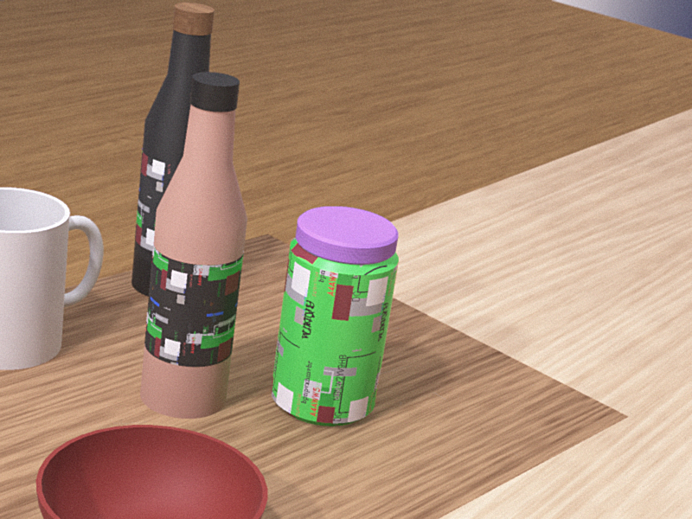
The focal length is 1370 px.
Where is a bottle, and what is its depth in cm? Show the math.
Position in the image: (196, 263)
Endpoints: (179, 417), (217, 73)
Size in pixels = √((217 - 179)² + (417 - 73)²) = 346 px
Real size ≈ 23.5 cm
Depth = focal length × real size / size in pixels = 1370 × 23.5 / 346 = 93.0 cm
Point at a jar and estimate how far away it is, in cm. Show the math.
Position in the image: (335, 315)
Endpoints: (319, 425), (350, 207)
Size in pixels = √((350 - 319)² + (425 - 207)²) = 220 px
Real size ≈ 15.1 cm
Depth = focal length × real size / size in pixels = 1370 × 15.1 / 220 = 94.0 cm
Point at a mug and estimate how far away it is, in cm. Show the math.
Position in the image: (38, 274)
Endpoints: (51, 196), (51, 358)
Size in pixels = 358 - 196 = 162 px
Real size ≈ 11.6 cm
Depth = focal length × real size / size in pixels = 1370 × 11.6 / 162 = 98.1 cm
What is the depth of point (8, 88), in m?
3.63
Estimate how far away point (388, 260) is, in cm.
91.7
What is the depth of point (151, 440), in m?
0.83
